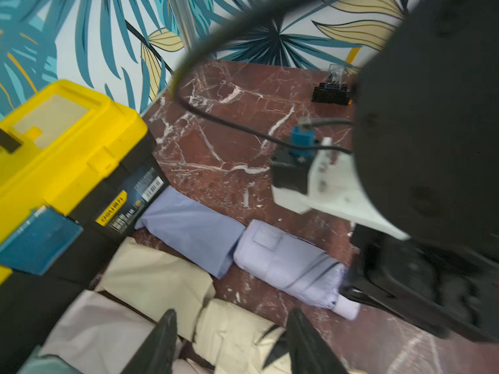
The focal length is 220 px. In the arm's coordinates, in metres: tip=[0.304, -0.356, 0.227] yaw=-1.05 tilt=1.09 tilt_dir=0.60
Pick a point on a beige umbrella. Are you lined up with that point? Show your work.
Beige umbrella: pixel (235, 333)
Where the gripper would land, going straight down: (256, 340)
Error right in the image ≈ -0.024 m
Error up in the image ≈ 0.007 m
Image right, in the arm's axes = (cos(yaw), sin(yaw)) = (cos(-1.05), sin(-1.05)) = (0.498, -0.867)
Image up, in the arm's axes = (-sin(yaw), cos(yaw)) = (0.867, 0.498)
Move = error right × image right + error up × image up = -0.024 × (0.498, -0.867) + 0.007 × (0.867, 0.498) = (-0.006, 0.024) m
Target = tip + move = (0.304, -0.356) + (-0.006, 0.024) = (0.298, -0.332) m
Length of the move = √((-0.006)² + 0.024²) = 0.025 m
Lined up (within 0.02 m)? 0.025 ≥ 0.02, so no
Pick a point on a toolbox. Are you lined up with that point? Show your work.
Toolbox: pixel (22, 161)
Where the gripper would land, going straight down: (256, 340)
Error right in the image ≈ -0.242 m
Error up in the image ≈ 0.153 m
Image right, in the arm's axes = (cos(yaw), sin(yaw)) = (cos(-1.05), sin(-1.05)) = (0.498, -0.867)
Image up, in the arm's axes = (-sin(yaw), cos(yaw)) = (0.867, 0.498)
Move = error right × image right + error up × image up = -0.242 × (0.498, -0.867) + 0.153 × (0.867, 0.498) = (0.012, 0.286) m
Target = tip + move = (0.304, -0.356) + (0.012, 0.286) = (0.316, -0.070) m
Length of the move = √(0.012² + 0.286²) = 0.286 m
Lined up (within 0.02 m)? 0.286 ≥ 0.02, so no
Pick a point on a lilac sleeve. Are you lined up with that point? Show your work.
Lilac sleeve: pixel (191, 229)
Where the gripper would land, going straight down: (256, 340)
Error right in the image ≈ -0.093 m
Error up in the image ≈ 0.137 m
Image right, in the arm's axes = (cos(yaw), sin(yaw)) = (cos(-1.05), sin(-1.05)) = (0.498, -0.867)
Image up, in the arm's axes = (-sin(yaw), cos(yaw)) = (0.867, 0.498)
Move = error right × image right + error up × image up = -0.093 × (0.498, -0.867) + 0.137 × (0.867, 0.498) = (0.072, 0.149) m
Target = tip + move = (0.304, -0.356) + (0.072, 0.149) = (0.376, -0.207) m
Length of the move = √(0.072² + 0.149²) = 0.165 m
Lined up (within 0.02 m)? 0.165 ≥ 0.02, so no
